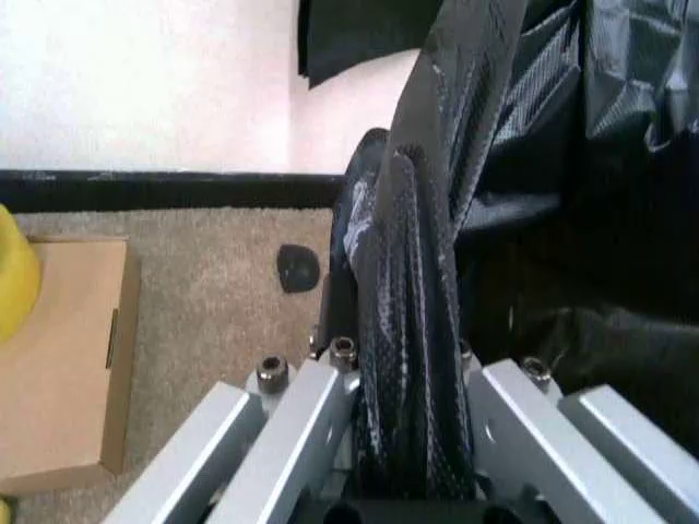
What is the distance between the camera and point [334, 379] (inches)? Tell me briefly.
The distance between the lens and point [334, 379] is 3.3in.
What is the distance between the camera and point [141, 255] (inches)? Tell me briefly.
The distance between the lens and point [141, 255] is 18.0in.
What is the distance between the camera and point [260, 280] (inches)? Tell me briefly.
The distance between the lens and point [260, 280] is 19.2in.
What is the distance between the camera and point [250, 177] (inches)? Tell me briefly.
The distance between the lens and point [250, 177] is 19.4in.
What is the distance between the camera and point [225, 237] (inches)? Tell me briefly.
The distance between the lens and point [225, 237] is 19.7in.
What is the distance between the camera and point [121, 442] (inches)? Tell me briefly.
The distance between the lens and point [121, 442] is 14.2in.
